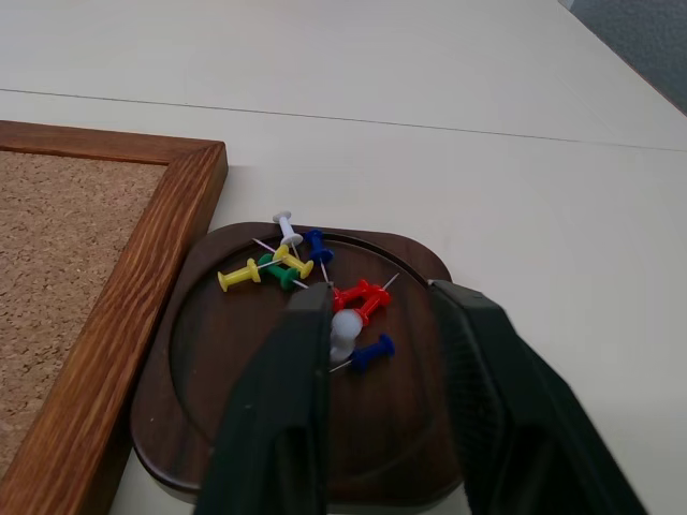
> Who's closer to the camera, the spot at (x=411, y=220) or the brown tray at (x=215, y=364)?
brown tray at (x=215, y=364)
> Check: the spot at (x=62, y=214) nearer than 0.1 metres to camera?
no
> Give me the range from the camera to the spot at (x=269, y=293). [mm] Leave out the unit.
143
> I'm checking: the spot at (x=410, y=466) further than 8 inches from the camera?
no
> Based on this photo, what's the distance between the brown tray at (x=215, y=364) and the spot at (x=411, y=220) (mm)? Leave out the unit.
104
